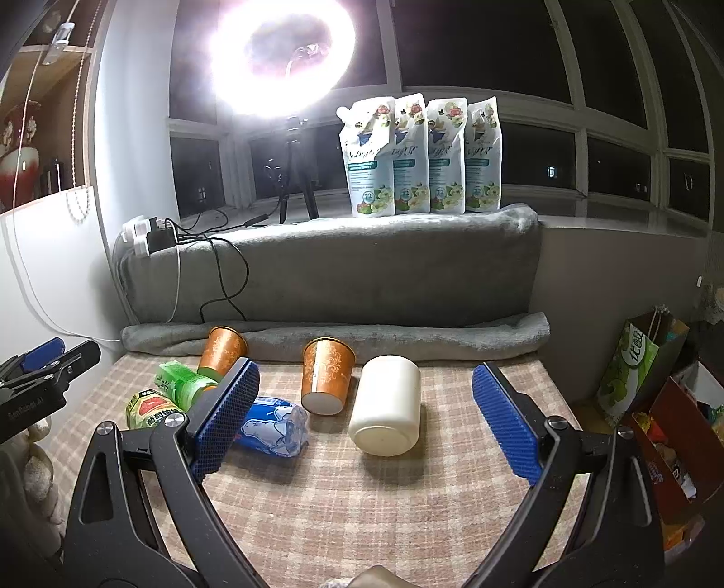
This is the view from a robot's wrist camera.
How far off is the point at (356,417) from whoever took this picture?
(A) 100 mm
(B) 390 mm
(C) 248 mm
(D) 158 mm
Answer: (C)
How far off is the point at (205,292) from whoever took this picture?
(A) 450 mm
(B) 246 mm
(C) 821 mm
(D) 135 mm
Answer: (A)
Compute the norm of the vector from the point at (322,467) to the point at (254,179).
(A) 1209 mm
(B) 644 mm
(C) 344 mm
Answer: (A)
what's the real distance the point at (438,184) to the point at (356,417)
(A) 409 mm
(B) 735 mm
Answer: (A)
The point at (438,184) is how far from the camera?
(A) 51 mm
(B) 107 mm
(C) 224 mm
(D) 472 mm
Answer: (D)
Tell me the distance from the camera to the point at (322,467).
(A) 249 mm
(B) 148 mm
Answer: (A)
